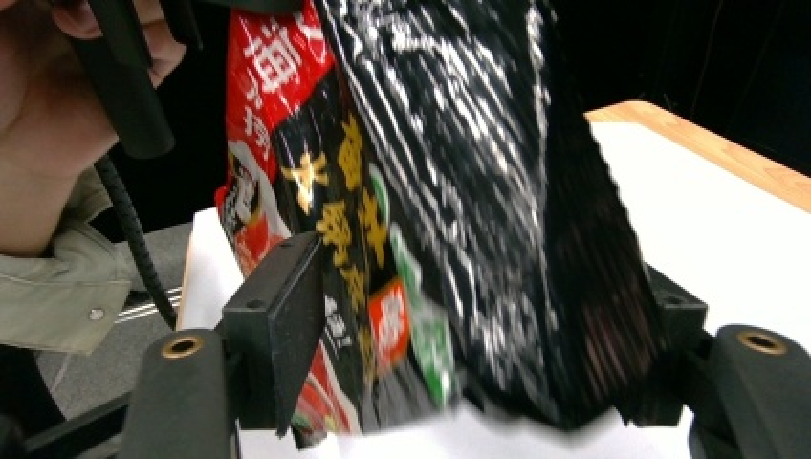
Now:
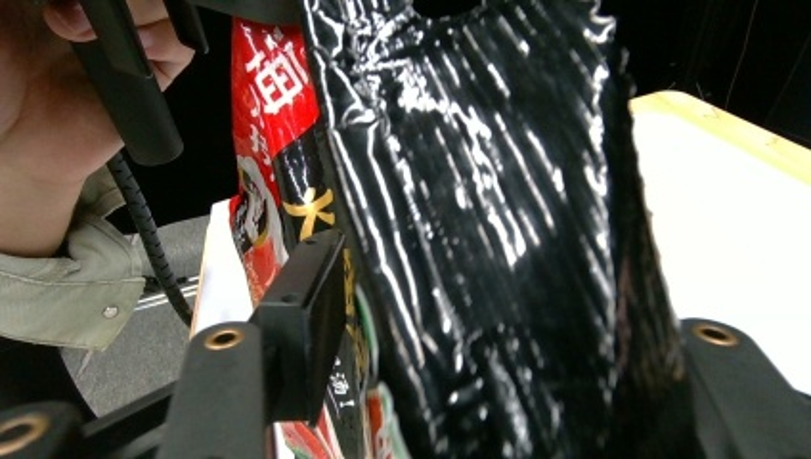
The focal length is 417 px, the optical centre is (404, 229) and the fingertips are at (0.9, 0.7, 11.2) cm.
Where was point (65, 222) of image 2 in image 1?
[55, 222]
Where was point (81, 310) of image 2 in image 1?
[68, 312]
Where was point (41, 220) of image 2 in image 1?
[34, 217]
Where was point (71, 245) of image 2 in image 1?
[57, 249]
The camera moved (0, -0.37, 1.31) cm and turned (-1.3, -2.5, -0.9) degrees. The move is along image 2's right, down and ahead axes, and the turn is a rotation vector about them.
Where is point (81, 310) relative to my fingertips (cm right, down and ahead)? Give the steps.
Same point in image 1: (68, 312)
Lens distortion: small
With the camera's turn undone = (68, 312) rotated by (1.3, 2.5, 0.9) degrees = (97, 295)
Parallax in x = 97 - 81 = 16 px
Pixels from centre = 97 - 404 = -307 px
Depth = (focal length * move right - pixels from centre * move ahead) / parallax = (417 * 0 - (-307) * 1.31) / 16 = (0 - (-402.17)) / 16 = 402.17 / 16 = 25.1 cm
Right of the camera ~ -19.7 cm
Down from the camera ~ 5.0 cm
From the fingertips = (right, down, depth) - fingertips = (-19.7, 5.0, 25.1) - (0.9, 0.7, 11.2) = (-20.6, 4.3, 13.9) cm
Between the fingers? no
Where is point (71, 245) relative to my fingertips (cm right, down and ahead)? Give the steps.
Same point in image 1: (57, 249)
Lens distortion: small
With the camera's turn undone = (57, 249) rotated by (1.3, 2.5, 0.9) degrees = (87, 234)
Parallax in x = 87 - 71 = 16 px
Pixels from centre = 87 - 404 = -317 px
Depth = (focal length * move right - pixels from centre * move ahead) / parallax = (417 * 0 - (-317) * 1.31) / 16 = (0 - (-415.27)) / 16 = 415.27 / 16 = 26.0 cm
Right of the camera ~ -21.0 cm
Down from the camera ~ 1.0 cm
From the fingertips = (right, down, depth) - fingertips = (-21.0, 1.0, 26.0) - (0.9, 0.7, 11.2) = (-21.9, 0.3, 14.8) cm
Between the fingers? no
